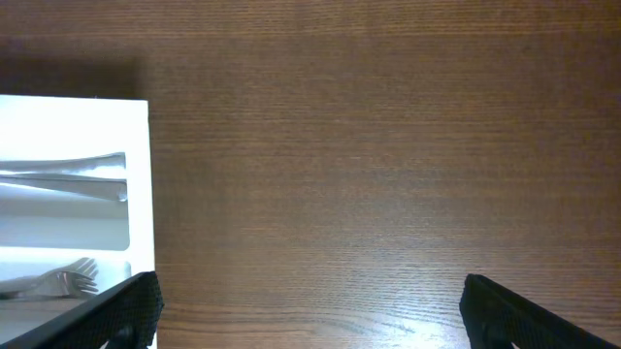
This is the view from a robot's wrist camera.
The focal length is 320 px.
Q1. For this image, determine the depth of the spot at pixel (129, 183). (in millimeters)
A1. I'd estimate 232 mm.

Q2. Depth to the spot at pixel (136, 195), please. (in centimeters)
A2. Approximately 23.3 cm.

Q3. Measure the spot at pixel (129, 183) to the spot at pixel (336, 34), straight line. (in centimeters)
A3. They're about 20.6 cm apart.

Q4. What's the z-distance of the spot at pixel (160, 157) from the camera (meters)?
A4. Roughly 0.281 m from the viewpoint.

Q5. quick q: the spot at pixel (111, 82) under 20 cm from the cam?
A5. No

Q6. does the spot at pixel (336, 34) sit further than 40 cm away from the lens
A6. No

